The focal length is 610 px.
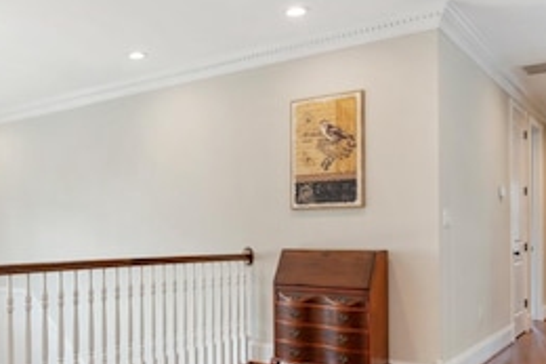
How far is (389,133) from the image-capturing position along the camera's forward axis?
463cm

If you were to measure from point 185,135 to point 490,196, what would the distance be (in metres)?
2.70

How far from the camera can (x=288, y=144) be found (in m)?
5.00

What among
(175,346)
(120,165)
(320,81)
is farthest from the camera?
(120,165)

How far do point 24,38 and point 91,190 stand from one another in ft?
6.53

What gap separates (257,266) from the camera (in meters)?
5.06

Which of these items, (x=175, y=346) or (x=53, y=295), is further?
(x=53, y=295)

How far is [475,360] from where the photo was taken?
5.15m

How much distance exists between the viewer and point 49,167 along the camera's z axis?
6.47 metres

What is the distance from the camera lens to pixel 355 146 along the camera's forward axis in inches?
186

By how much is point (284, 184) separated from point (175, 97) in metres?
1.42

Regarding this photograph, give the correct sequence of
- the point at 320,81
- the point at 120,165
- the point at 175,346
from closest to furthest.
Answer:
the point at 175,346 < the point at 320,81 < the point at 120,165

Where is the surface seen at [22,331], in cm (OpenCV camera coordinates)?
(-272, 161, 607)

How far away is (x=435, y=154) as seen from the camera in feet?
14.6

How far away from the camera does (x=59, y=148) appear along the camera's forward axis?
21.0 ft

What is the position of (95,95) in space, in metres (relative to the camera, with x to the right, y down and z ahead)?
(-1.84, -0.89, 6.11)

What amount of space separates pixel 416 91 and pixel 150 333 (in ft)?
8.11

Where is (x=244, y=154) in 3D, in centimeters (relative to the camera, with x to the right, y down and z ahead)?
(-27, -22, 519)

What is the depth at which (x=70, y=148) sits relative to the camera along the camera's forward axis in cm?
629

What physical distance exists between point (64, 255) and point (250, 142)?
8.59 ft

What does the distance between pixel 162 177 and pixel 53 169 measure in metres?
1.60

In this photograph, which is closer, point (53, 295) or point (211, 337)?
point (211, 337)
